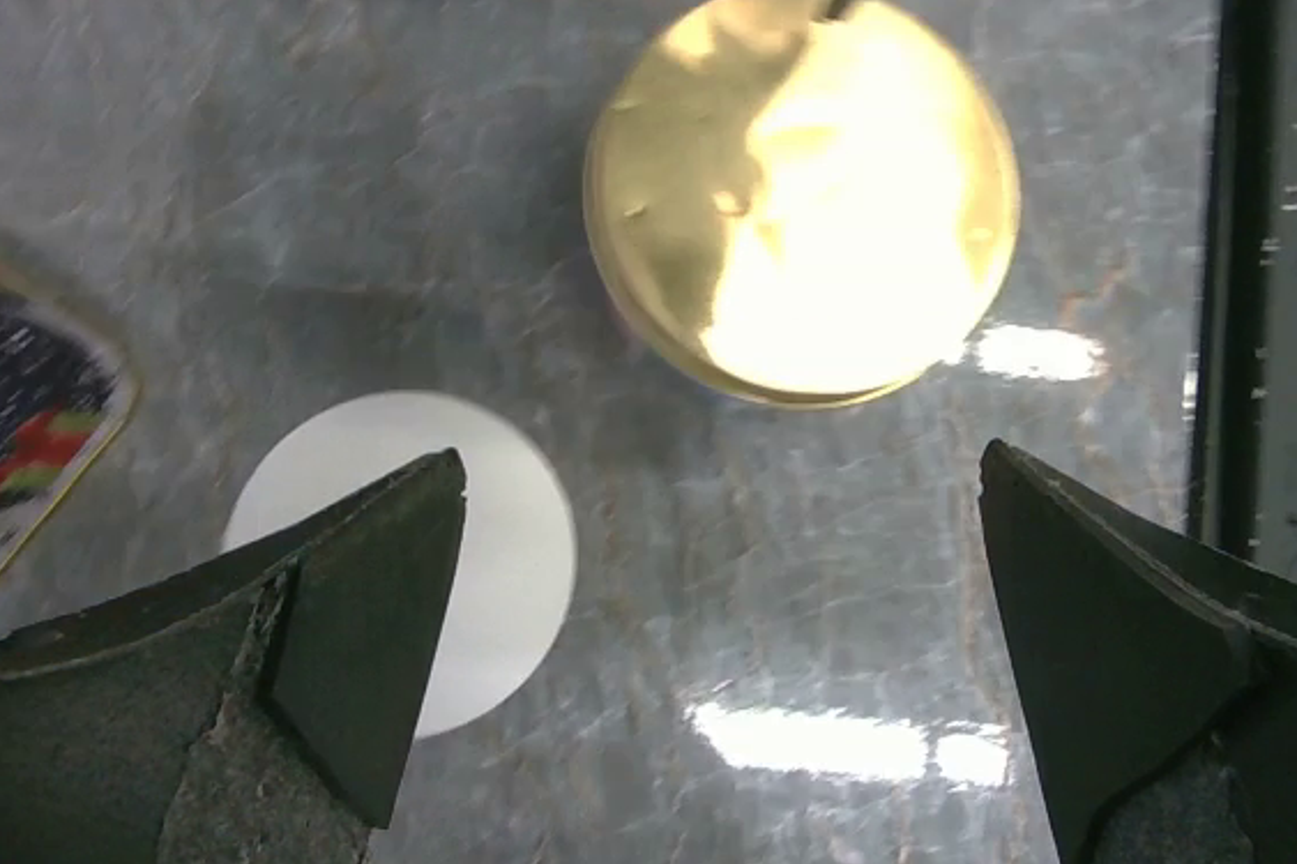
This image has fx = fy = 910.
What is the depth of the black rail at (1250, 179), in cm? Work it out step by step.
True size ≈ 2.1 cm
Edge pixels: (1208, 177), (1275, 181)
Size in the image = √((1275 - 1208)² + (181 - 177)²) = 67 px
Distance = focal length × true size / size in the image = 910 × 2.1 / 67 = 28.5 cm
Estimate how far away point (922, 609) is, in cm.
23.2
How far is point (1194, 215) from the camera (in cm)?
26.1
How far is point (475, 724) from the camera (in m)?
0.212
